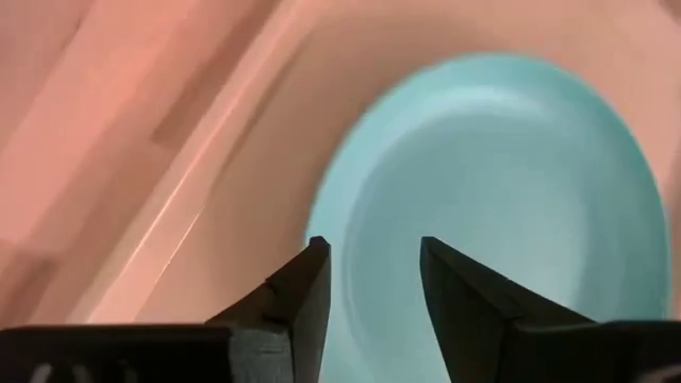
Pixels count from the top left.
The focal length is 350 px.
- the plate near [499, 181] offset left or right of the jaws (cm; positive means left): -9.1
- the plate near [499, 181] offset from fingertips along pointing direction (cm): 12.0
